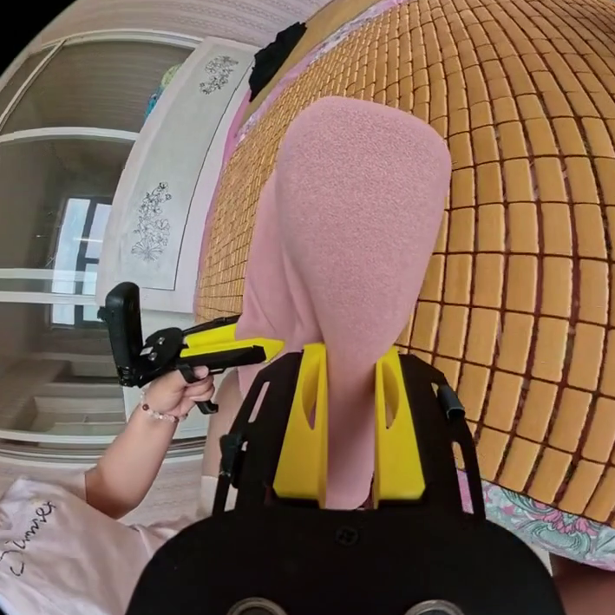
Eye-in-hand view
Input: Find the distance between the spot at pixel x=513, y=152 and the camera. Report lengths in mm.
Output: 115
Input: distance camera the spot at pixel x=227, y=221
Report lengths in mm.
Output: 760
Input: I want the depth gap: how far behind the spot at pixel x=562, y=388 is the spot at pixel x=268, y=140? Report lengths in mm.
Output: 500
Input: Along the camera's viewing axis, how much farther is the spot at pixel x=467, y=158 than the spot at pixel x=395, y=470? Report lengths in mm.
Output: 94
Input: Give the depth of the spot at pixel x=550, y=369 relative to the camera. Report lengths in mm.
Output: 89
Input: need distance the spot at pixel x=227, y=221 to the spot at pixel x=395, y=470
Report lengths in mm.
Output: 827
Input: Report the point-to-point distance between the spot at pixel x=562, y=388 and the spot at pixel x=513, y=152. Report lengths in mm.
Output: 164
